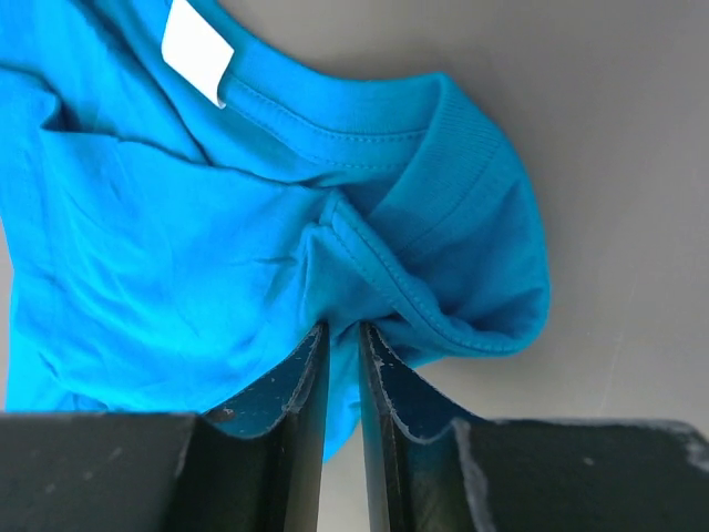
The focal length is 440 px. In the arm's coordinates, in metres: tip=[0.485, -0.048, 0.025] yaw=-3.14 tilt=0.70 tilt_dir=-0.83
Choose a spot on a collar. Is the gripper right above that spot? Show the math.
Collar: at (442, 166)
Spot straight below the gripper: (343, 328)
Error right in the image ≈ 0.029 m
Error up in the image ≈ 0.056 m
Image right, in the arm's axes = (cos(yaw), sin(yaw)) = (cos(-3.14), sin(-3.14)) = (-1.000, -0.002)
Image up, in the arm's axes = (-sin(yaw), cos(yaw)) = (0.002, -1.000)
Move = error right × image right + error up × image up = 0.029 × (-1.000, -0.002) + 0.056 × (0.002, -1.000) = (-0.029, -0.056) m
Target = tip + move = (0.485, -0.048) + (-0.029, -0.056) = (0.456, -0.104) m
Distance to move = √((-0.029)² + (-0.056)²) = 0.063 m
Lined up (within 0.02 m)? 0.063 ≥ 0.02, so no
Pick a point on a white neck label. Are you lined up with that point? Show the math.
White neck label: at (196, 50)
Spot straight below the gripper: (343, 328)
Error right in the image ≈ -0.056 m
Error up in the image ≈ 0.088 m
Image right, in the arm's axes = (cos(yaw), sin(yaw)) = (cos(-3.14), sin(-3.14)) = (-1.000, -0.002)
Image up, in the arm's axes = (-sin(yaw), cos(yaw)) = (0.002, -1.000)
Move = error right × image right + error up × image up = -0.056 × (-1.000, -0.002) + 0.088 × (0.002, -1.000) = (0.056, -0.088) m
Target = tip + move = (0.485, -0.048) + (0.056, -0.088) = (0.541, -0.136) m
Distance to move = √(0.056² + (-0.088)²) = 0.104 m
Lined up (within 0.02 m)? 0.104 ≥ 0.02, so no
